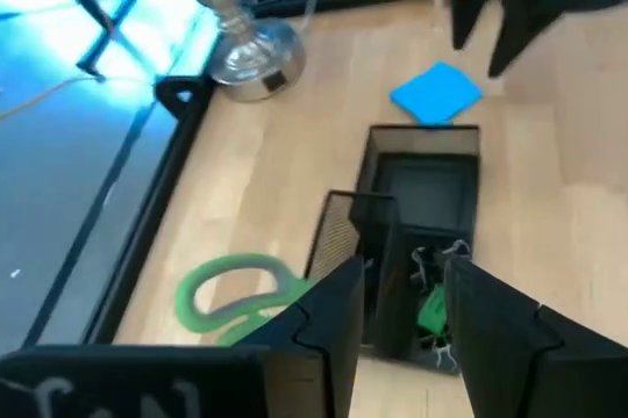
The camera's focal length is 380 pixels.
In the left-right direction, how far is the green-handled scissors located at [201, 321] from the fingers? Round it. Answer: 9cm left.
remaining fingertip advance to the green-handled scissors located at [201, 321]? Round it. Answer: About 5cm.
